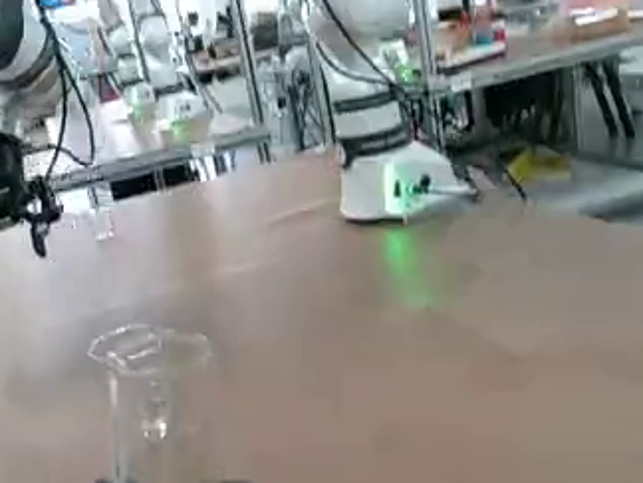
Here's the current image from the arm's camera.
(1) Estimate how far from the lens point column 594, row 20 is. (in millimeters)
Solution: The depth is 3255 mm.
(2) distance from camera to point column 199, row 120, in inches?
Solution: Close to 121.2 in.
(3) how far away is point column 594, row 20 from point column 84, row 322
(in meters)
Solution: I get 2.767 m.
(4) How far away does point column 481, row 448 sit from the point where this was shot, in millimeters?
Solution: Roughly 661 mm from the viewpoint.
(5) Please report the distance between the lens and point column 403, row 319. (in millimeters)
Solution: I'd estimate 937 mm.
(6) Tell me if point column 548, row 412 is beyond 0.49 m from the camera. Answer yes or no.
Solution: yes
